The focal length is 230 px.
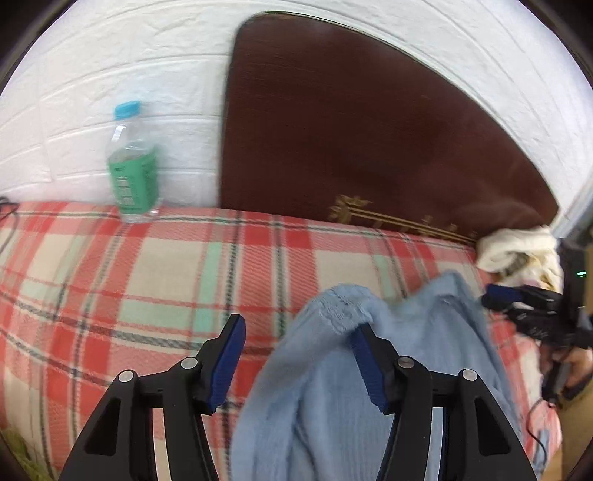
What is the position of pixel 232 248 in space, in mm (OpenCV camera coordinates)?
(-72, -11, 252)

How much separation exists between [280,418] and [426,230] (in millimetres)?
342

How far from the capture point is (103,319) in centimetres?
16.0

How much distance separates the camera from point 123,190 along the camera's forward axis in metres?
0.202

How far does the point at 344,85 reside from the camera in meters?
0.176

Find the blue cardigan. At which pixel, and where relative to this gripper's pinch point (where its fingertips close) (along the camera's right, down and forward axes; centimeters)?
[338, 402], offset (3.6, 8.8, 3.5)

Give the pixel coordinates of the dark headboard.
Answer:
[352, 130]

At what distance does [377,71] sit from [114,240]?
350mm

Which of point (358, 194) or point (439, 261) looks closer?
point (358, 194)

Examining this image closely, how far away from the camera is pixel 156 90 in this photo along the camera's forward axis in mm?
169

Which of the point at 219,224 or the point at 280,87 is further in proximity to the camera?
the point at 219,224

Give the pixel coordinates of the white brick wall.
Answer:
(111, 67)

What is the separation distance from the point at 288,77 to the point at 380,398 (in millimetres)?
252

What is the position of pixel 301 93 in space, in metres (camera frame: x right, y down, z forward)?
(0.005, -0.164, 0.184)

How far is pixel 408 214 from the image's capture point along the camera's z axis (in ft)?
1.004

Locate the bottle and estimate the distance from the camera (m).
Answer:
(132,163), 0.185 m

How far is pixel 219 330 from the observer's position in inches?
7.60

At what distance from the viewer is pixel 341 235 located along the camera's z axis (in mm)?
305

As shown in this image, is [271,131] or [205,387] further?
[271,131]

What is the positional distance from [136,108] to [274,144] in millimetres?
163

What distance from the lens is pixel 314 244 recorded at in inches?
11.22
